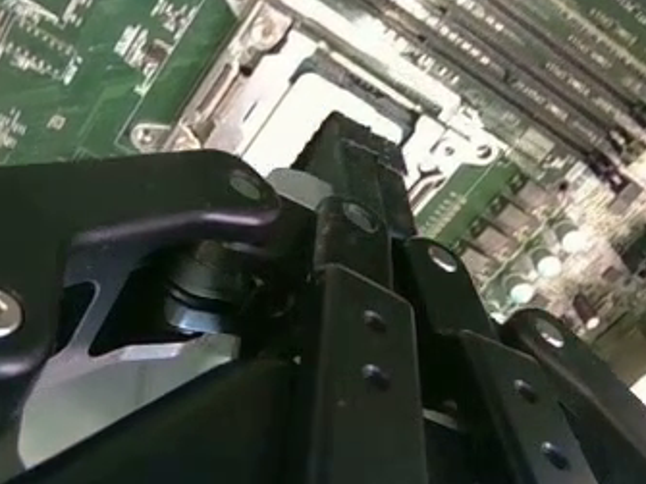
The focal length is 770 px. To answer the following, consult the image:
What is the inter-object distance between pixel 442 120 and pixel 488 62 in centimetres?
2.3

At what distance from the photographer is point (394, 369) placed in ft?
0.295

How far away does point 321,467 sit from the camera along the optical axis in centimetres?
7.1

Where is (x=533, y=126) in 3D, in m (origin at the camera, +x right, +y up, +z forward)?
(0.068, 0.038, 0.247)

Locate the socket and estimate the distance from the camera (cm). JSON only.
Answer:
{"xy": [267, 66], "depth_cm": 22.6}

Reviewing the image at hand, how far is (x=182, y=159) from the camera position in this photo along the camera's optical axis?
11.3 centimetres

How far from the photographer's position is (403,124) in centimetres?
24.3

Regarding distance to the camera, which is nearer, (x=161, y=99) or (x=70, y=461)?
(x=70, y=461)

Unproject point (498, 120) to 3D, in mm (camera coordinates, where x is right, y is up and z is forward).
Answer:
(57, 40, 249)

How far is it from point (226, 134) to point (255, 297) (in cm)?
13.1

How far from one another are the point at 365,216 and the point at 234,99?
4.50 inches

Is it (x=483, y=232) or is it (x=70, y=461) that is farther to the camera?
(x=483, y=232)

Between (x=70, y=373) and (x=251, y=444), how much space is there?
3.5 cm

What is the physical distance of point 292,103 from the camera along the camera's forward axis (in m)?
0.233

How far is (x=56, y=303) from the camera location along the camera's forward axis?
78mm

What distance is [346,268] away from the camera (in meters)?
0.105

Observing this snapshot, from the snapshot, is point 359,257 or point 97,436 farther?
point 359,257

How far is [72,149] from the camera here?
0.807 feet
